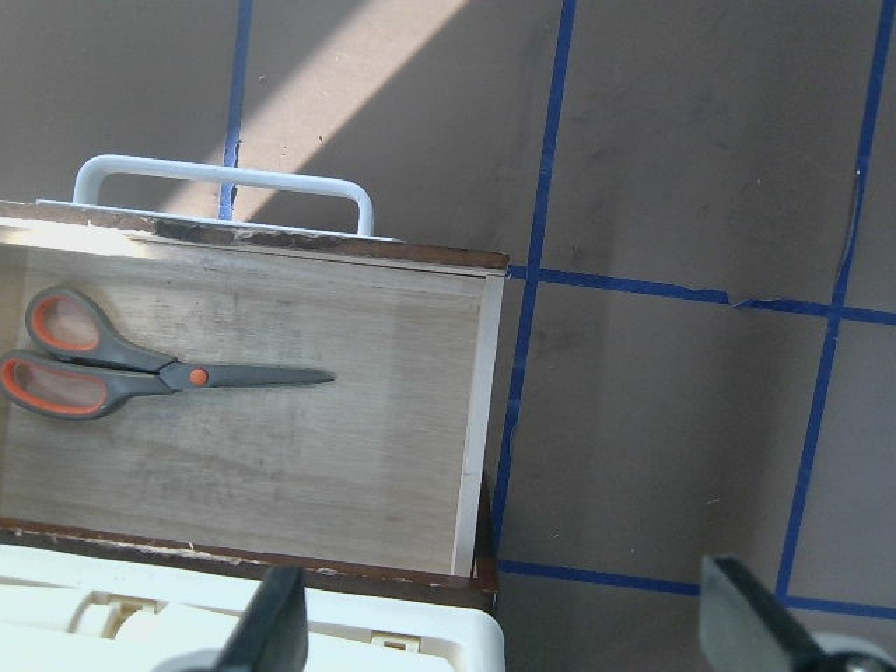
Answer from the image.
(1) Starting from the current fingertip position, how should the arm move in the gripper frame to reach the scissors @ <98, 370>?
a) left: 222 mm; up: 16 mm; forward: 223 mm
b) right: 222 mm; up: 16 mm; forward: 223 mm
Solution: a) left: 222 mm; up: 16 mm; forward: 223 mm
